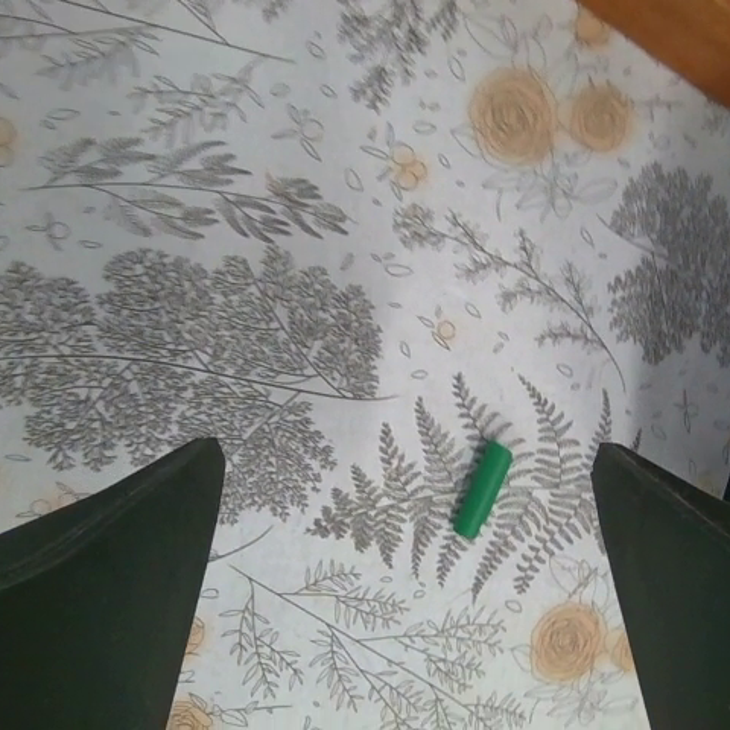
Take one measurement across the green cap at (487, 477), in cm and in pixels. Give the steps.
Physical size ≈ 4.2 cm
Edge pixels: (463, 536), (502, 445)
Apparent size = √((502 - 463)² + (536 - 445)²) = 99 px
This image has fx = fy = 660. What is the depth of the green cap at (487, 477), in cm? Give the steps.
Depth = focal length × physical size / apparent size = 660 × 4.2 / 99 = 28.0 cm
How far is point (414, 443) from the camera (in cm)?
27.4
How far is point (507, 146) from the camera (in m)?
0.273
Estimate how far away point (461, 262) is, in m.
0.272
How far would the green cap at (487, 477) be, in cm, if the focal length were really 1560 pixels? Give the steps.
Depth = focal length × physical size / apparent size = 1560 × 4.2 / 99 = 66.2 cm
